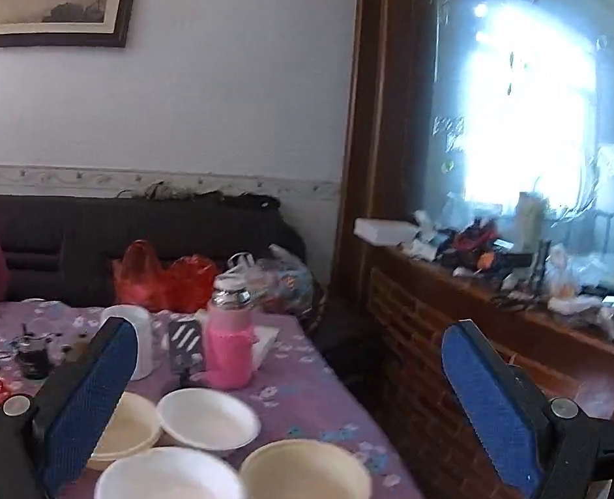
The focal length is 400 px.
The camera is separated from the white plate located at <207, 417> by 53.3 cm.
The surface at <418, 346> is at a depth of 121.1 cm.
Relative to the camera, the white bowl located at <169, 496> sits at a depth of 38.5 cm.
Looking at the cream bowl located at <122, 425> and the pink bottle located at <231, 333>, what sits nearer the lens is the cream bowl.
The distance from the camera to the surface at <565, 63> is 86.7 cm.
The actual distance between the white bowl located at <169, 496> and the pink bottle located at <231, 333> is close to 27.9 cm.
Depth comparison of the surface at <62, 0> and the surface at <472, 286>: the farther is the surface at <62, 0>.
